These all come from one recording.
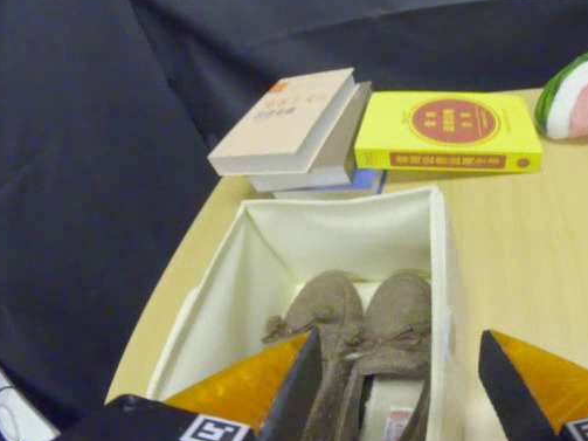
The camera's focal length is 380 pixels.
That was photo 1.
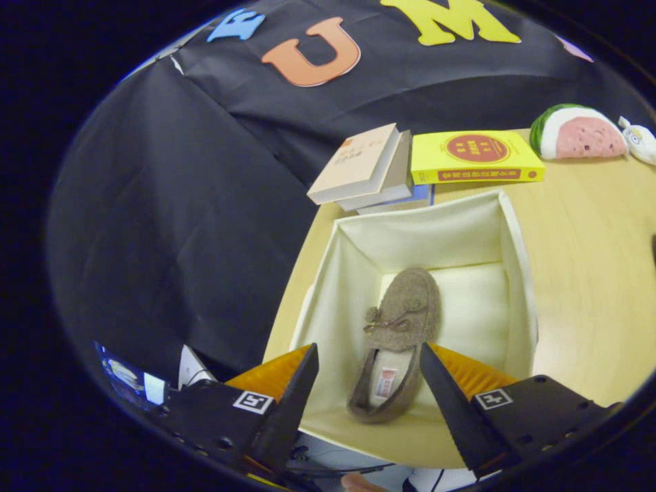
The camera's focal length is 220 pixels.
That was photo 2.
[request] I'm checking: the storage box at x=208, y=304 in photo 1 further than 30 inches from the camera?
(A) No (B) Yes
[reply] (A) No
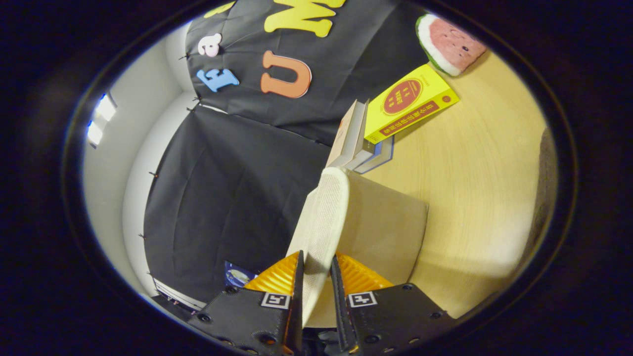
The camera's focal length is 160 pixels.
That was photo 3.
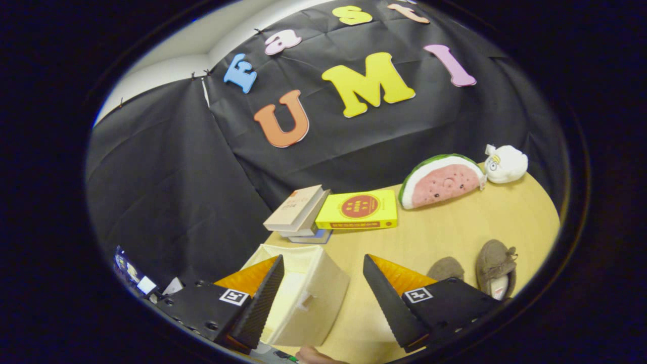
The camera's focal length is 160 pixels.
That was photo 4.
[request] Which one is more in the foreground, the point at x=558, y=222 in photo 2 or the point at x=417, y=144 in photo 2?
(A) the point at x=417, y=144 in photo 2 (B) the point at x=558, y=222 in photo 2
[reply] (B) the point at x=558, y=222 in photo 2
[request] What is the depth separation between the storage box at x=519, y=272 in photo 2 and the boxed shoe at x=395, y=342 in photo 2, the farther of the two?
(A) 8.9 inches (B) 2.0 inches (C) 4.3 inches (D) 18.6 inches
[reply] (C) 4.3 inches
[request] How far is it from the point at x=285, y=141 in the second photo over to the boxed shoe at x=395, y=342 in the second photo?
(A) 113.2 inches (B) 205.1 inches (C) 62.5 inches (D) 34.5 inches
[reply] (D) 34.5 inches
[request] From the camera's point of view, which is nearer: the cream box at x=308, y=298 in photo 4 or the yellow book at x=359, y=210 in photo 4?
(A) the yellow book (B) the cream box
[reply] (B) the cream box
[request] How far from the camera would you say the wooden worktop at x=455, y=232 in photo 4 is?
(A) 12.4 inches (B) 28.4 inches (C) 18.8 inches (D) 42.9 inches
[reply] (A) 12.4 inches
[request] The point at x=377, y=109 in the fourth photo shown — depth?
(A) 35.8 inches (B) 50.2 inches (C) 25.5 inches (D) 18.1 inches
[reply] (C) 25.5 inches
